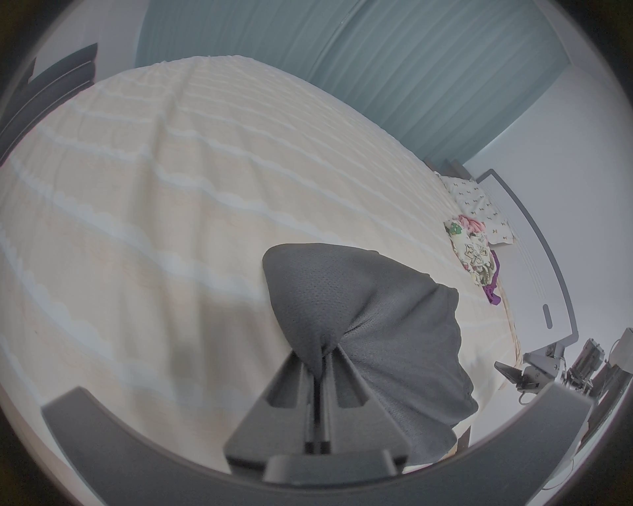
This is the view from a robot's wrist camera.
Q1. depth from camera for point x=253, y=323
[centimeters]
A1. 10.9

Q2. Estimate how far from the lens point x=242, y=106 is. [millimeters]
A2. 242

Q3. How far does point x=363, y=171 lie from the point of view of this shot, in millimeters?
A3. 330

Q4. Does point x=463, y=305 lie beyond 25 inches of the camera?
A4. no

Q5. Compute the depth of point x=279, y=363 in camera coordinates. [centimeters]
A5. 10.3

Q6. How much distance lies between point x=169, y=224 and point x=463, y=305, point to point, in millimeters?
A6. 510

